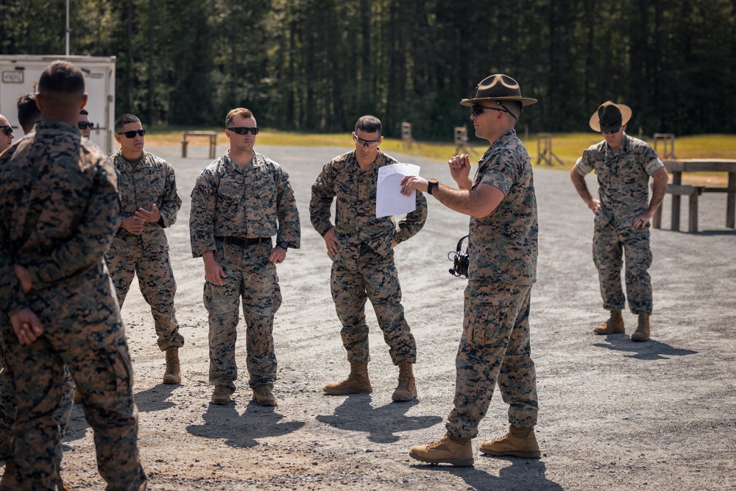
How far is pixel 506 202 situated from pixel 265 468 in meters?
2.26

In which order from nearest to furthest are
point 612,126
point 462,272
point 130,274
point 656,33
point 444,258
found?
point 462,272
point 130,274
point 612,126
point 444,258
point 656,33

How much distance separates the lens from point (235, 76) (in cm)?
7181

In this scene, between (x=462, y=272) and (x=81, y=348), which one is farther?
(x=462, y=272)

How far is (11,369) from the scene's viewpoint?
167 inches

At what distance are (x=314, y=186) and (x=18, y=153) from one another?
3616 millimetres

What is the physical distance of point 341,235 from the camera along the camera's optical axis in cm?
728

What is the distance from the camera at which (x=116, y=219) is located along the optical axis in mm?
4211

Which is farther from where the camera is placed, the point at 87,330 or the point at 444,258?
the point at 444,258

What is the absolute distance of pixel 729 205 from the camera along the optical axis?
747 inches

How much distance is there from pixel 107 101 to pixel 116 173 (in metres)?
18.1

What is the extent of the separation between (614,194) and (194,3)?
64.8 metres

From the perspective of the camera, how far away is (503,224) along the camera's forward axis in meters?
5.48

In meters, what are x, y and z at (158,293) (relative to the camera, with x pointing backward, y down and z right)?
(-7.43, 0.41, -1.79)

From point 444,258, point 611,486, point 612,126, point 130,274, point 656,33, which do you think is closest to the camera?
point 611,486

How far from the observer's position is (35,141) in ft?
13.6

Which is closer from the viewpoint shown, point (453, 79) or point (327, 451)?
point (327, 451)

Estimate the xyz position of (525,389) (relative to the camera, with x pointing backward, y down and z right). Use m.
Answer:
(-5.70, 0.94, 1.04)

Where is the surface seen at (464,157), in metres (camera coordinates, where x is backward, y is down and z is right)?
(-5.31, -0.54, 0.59)

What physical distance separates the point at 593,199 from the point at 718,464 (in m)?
4.63

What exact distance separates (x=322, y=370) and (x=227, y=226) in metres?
1.89

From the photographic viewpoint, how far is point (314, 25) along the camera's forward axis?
73.5 metres

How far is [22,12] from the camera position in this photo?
205ft
